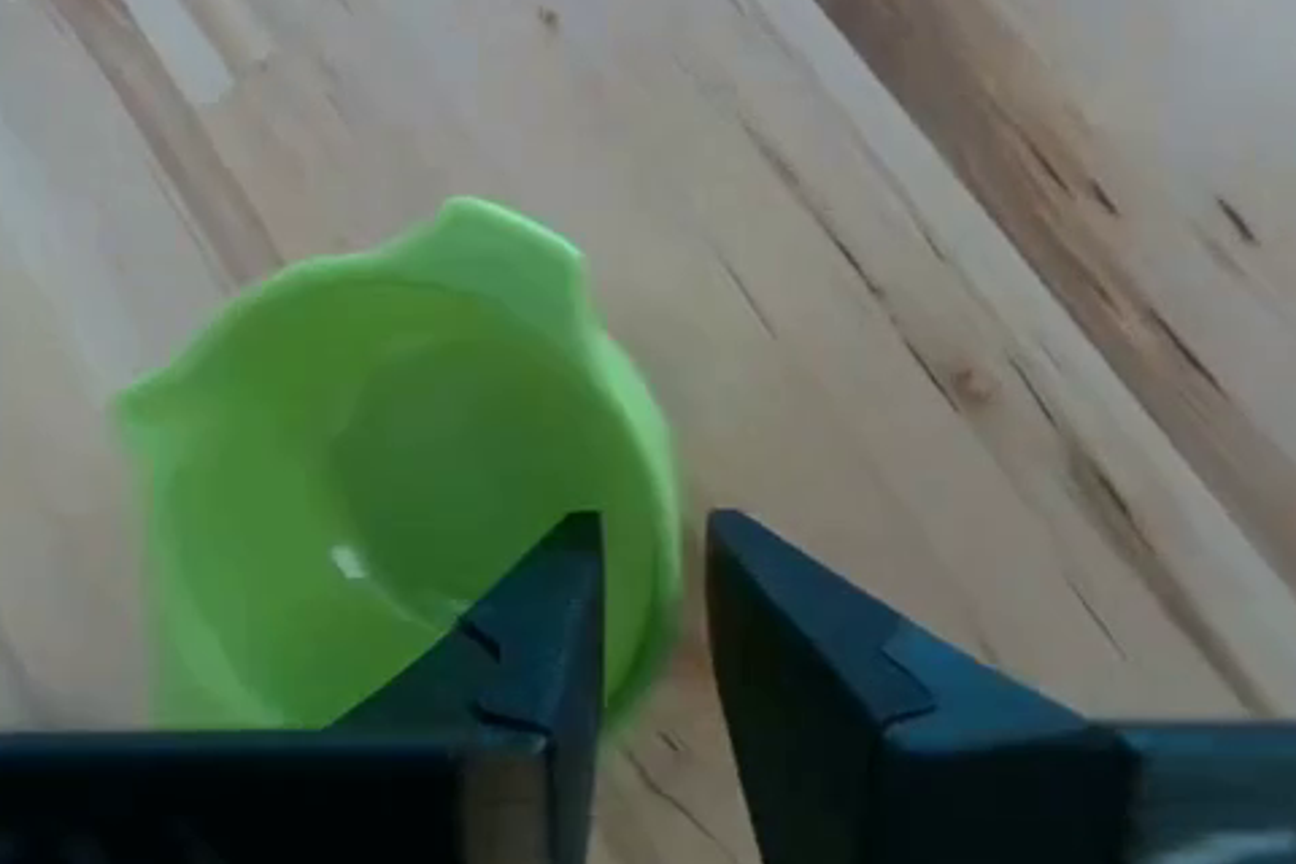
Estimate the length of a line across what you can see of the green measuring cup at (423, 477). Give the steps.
Physical size: about 7.0 cm
Endpoints: (146, 515), (671, 445)
Size in pixels = sqrt((671 - 146)^2 + (515 - 445)^2) = 530 px
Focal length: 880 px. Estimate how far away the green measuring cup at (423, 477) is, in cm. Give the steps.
Distance from the camera = focal length * physical size / size in pixels = 880 * 7.0 / 530 = 11.6 cm
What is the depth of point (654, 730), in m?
0.128
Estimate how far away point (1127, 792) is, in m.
0.037
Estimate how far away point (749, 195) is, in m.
0.124
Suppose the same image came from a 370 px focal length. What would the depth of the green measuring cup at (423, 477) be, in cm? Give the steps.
Distance from the camera = focal length * physical size / size in pixels = 370 * 7.0 / 530 = 4.9 cm
